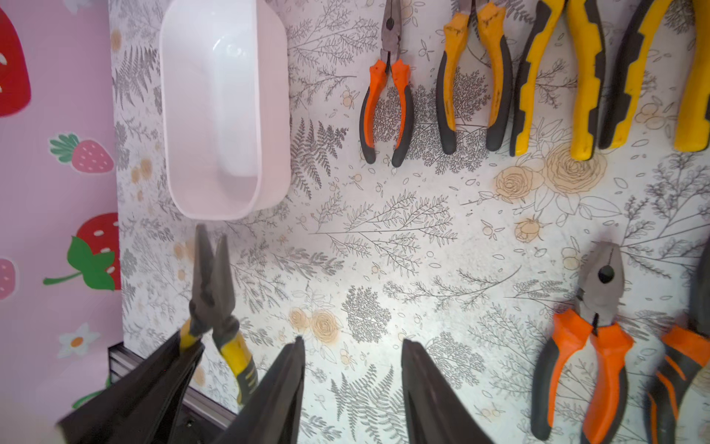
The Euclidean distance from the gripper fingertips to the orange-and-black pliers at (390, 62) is 246 millimeters.
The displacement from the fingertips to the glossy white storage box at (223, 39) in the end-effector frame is 178 millimeters left, 140 millimeters up and 344 millimeters forward.
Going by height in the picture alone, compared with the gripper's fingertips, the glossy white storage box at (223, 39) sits higher.
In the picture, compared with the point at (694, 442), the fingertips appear higher.
